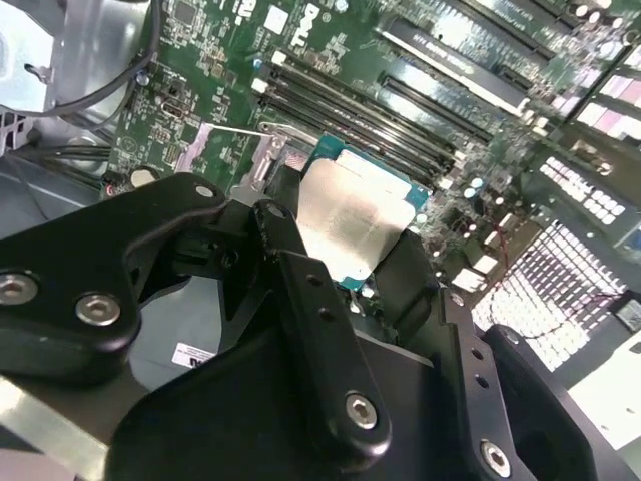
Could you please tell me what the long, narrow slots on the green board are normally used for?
Plugging in memory modules or expansion cards

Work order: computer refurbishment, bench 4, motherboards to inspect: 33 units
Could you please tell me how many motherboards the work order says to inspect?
33 units

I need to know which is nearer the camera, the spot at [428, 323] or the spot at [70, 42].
The spot at [428, 323]

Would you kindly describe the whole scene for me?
A black robotic gripper with metal screws reaches into an open computer case, with a silver-topped chip at its fingertips. Behind it is a green circuit board with long slots and many small components. Cables and bare metal panels are on the left, and a perforated metal panel is on the right.

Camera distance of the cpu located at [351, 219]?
14.5 cm

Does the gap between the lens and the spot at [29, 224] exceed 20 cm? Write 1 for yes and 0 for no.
1

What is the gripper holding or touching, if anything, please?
A square, silver-topped computer chip

